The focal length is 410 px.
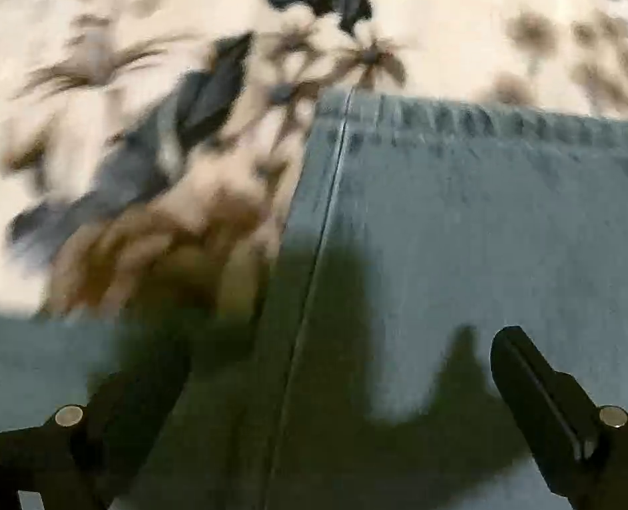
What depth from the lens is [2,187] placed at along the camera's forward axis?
129 millimetres

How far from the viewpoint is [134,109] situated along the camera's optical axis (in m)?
0.127

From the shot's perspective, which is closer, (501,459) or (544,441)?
(544,441)

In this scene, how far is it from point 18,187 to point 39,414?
8.5 cm

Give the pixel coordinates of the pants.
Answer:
(489, 217)

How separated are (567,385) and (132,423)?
0.092 m

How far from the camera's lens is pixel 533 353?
0.083 meters

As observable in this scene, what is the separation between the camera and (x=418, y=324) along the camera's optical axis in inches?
4.39

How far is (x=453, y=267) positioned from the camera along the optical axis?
114 millimetres

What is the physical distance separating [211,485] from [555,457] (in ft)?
0.300

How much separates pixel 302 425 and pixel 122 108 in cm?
11.9

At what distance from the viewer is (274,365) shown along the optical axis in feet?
0.366

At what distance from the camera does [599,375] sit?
104mm

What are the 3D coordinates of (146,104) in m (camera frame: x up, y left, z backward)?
(0.051, 0.059, -0.127)

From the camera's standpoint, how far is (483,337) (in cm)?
11.0

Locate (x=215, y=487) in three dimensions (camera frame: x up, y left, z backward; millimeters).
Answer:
(-69, 30, -104)

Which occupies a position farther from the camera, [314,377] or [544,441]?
[314,377]

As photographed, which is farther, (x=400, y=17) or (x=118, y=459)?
(x=400, y=17)
